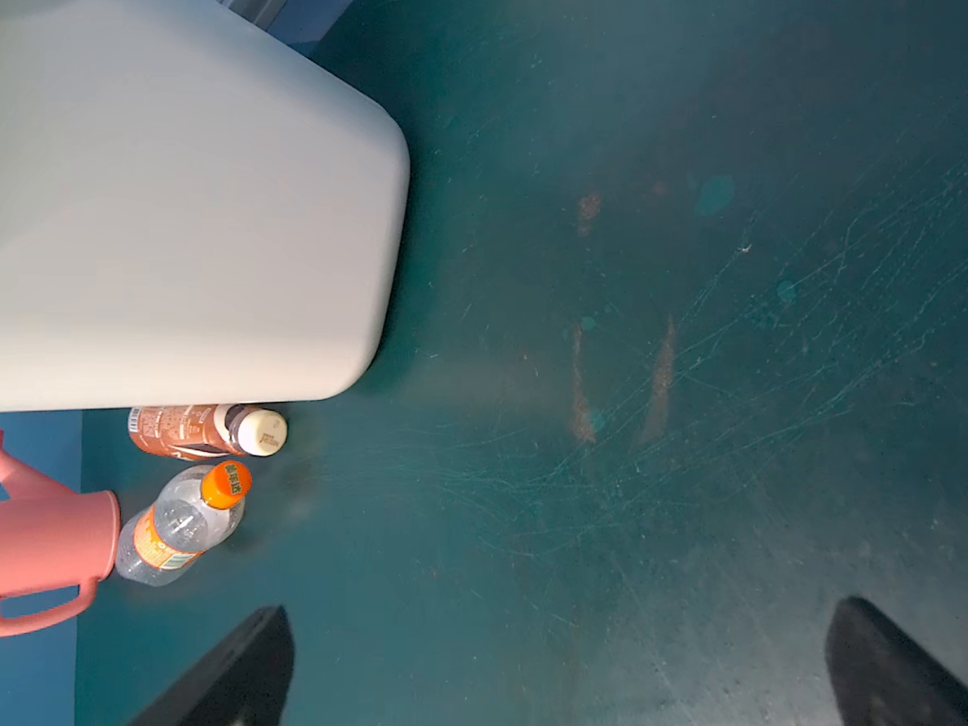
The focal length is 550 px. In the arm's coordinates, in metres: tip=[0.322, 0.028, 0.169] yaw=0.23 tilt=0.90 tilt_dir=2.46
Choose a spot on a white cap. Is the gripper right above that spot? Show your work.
White cap: pixel (260, 430)
Spot straight below the gripper: (778, 522)
Offset right in the picture ≈ -0.369 m
Offset up in the picture ≈ 0.036 m
Picture right, in the arm's axes = (cos(yaw), sin(yaw)) = (cos(0.23), sin(0.23)) = (0.974, 0.228)
Picture up, in the arm's axes = (-sin(yaw), cos(yaw)) = (-0.228, 0.974)
Move = offset right × picture right + offset up × picture up = -0.369 × (0.974, 0.228) + 0.036 × (-0.228, 0.974) = (-0.368, -0.049) m
Goal = tip + move = (0.322, 0.028) + (-0.368, -0.049) = (-0.046, -0.021) m
Length of the move = √((-0.368)² + (-0.049)²) = 0.371 m
Lined up (within 0.02 m)? 0.371 ≥ 0.02, so no
